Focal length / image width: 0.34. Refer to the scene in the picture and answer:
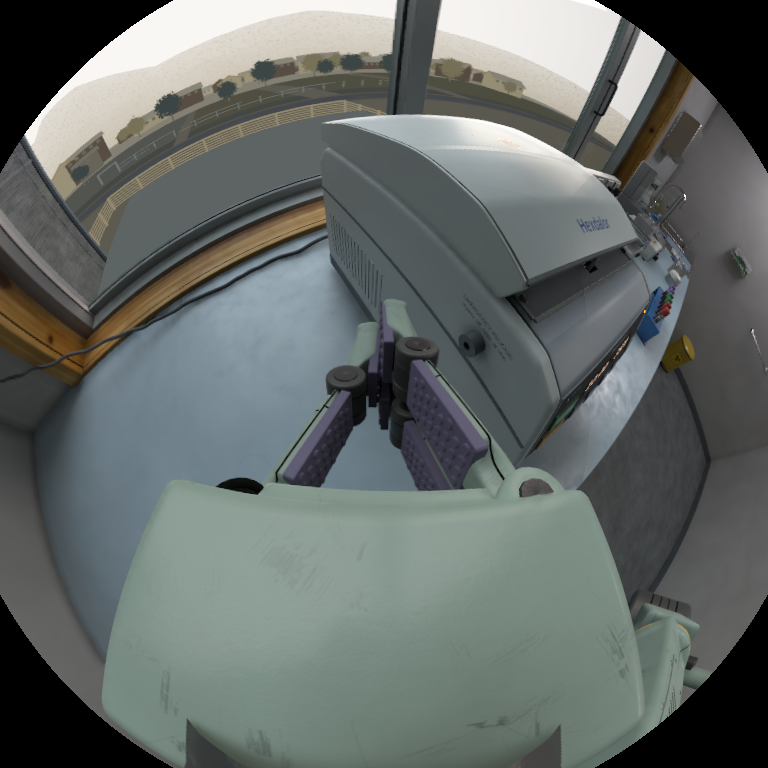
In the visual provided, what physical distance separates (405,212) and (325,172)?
6.16 inches

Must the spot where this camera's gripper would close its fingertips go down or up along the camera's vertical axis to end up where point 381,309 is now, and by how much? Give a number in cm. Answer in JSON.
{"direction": "up", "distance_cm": 1.9}

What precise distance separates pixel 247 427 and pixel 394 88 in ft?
2.154

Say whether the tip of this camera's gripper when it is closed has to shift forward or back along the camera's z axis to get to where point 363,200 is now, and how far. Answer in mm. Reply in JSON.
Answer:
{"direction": "forward", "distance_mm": 61}

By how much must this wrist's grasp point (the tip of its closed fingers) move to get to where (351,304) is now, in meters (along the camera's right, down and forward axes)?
(-0.046, -0.100, 0.241)

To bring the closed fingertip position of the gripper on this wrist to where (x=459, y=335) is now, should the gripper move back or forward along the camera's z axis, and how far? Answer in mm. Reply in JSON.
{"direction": "forward", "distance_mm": 47}

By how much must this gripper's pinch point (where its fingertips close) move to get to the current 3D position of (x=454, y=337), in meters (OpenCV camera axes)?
(0.052, -0.017, 0.054)

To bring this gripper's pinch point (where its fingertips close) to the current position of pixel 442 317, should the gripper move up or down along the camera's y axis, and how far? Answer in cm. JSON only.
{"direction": "up", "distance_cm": 3.2}

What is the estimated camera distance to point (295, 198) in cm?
42.8

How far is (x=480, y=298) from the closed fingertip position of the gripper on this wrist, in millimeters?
65

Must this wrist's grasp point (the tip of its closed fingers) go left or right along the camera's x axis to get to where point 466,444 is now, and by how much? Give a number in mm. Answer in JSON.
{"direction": "right", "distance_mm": 20}

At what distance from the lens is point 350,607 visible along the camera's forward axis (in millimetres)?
24

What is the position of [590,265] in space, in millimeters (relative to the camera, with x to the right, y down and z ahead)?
(167, -96, 152)

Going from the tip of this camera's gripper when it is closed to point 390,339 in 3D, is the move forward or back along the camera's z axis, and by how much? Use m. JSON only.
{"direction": "back", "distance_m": 0.038}

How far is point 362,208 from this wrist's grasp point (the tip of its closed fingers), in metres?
0.160

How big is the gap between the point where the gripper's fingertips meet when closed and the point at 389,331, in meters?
0.033

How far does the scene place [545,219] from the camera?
0.114 meters

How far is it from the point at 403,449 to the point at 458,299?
0.104 metres

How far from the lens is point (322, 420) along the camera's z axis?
76 mm

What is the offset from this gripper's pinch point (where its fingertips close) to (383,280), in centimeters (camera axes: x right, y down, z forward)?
(0.1, -8.5, 11.6)
